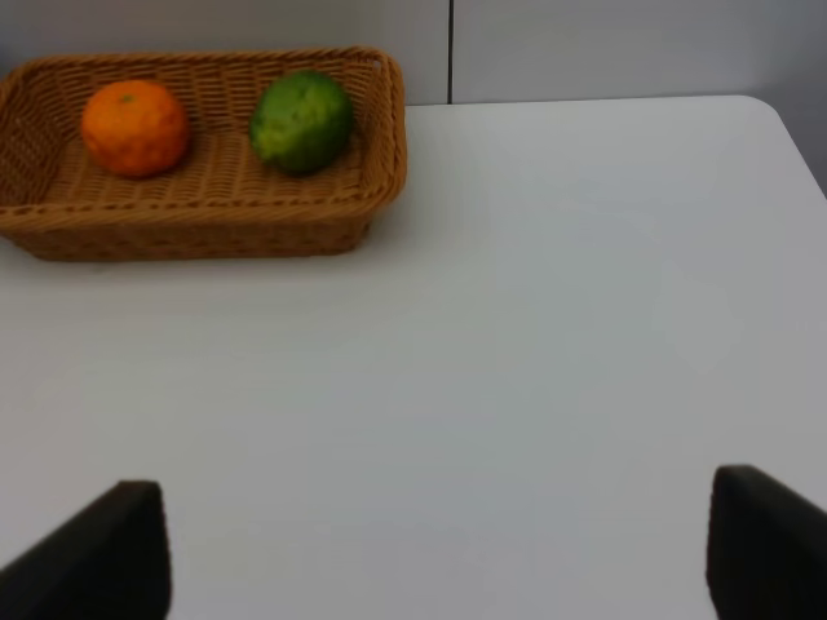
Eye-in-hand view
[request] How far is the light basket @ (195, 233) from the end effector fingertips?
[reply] Approximately 16.9 inches
